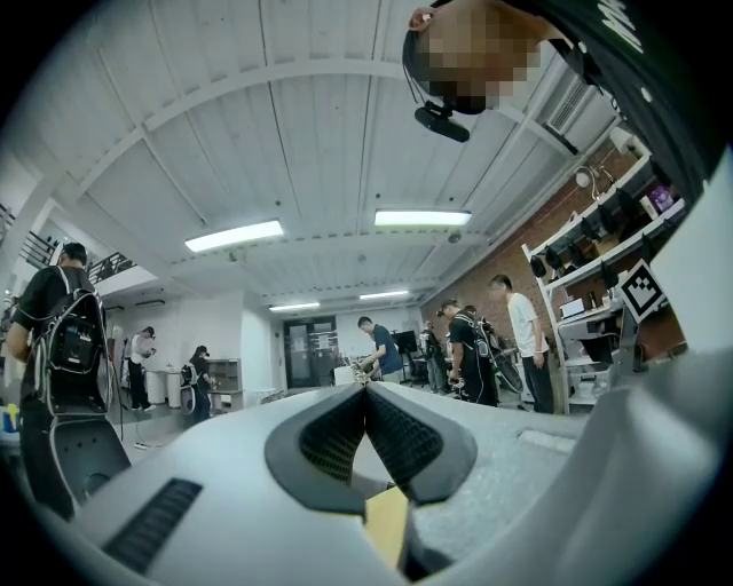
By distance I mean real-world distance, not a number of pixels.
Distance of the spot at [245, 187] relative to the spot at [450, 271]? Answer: roughly 4.50 m
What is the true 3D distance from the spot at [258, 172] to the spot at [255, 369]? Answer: roughly 3.85 m
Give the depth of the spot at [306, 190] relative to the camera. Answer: roughly 1.69 m
